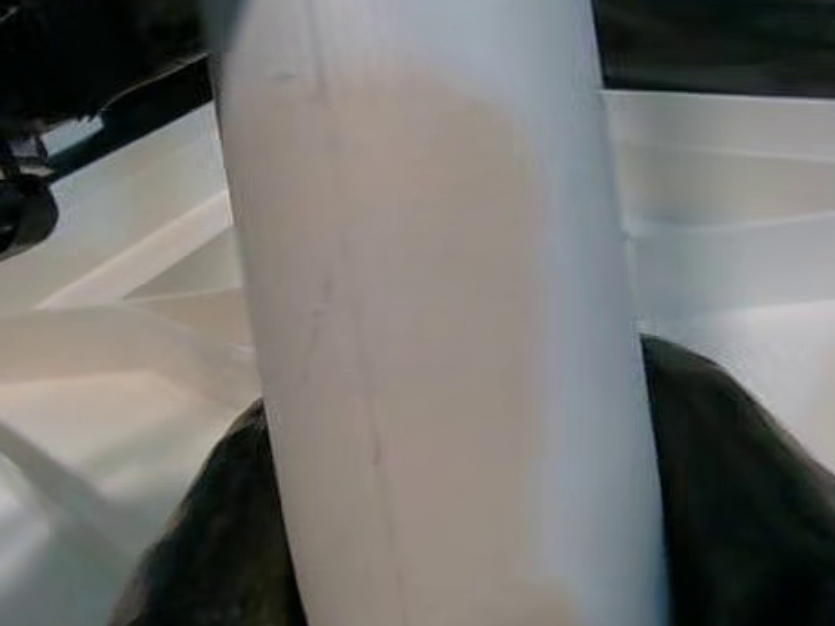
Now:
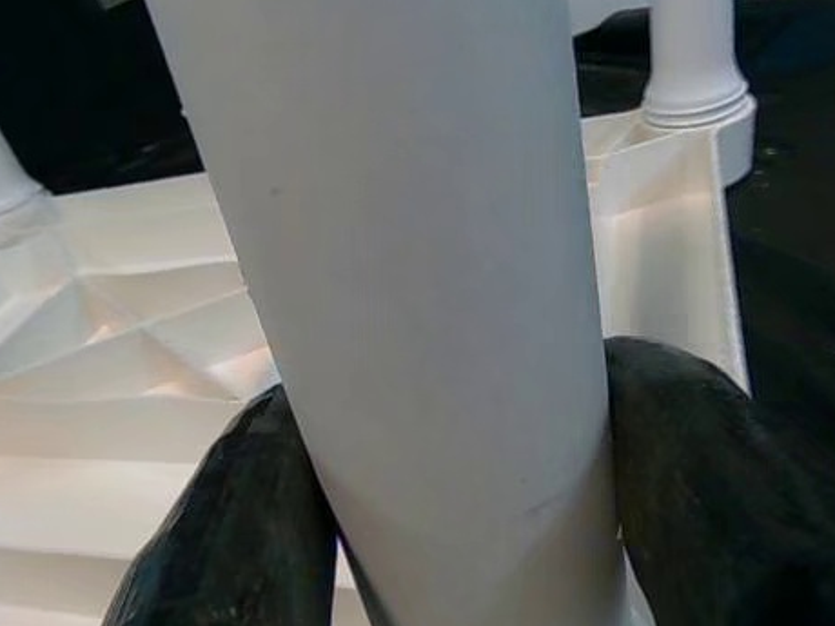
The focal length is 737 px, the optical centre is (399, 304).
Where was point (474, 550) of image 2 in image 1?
moved
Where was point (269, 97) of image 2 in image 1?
moved
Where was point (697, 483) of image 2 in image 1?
on the gripper
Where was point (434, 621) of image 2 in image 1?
moved
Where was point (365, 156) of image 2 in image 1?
moved
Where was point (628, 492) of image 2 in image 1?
on the gripper
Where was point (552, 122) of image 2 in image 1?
moved
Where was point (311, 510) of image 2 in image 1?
on the gripper
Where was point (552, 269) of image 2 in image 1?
moved
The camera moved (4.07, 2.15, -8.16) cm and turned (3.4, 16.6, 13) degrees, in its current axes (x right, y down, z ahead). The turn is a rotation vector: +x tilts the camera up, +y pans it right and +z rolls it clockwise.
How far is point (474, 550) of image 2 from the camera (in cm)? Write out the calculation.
Match in image 1: it moved, so can't triangulate
Depth ≈ 7.3 cm
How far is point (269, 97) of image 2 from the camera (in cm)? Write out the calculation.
Match in image 1: it moved, so can't triangulate
Depth ≈ 6.0 cm
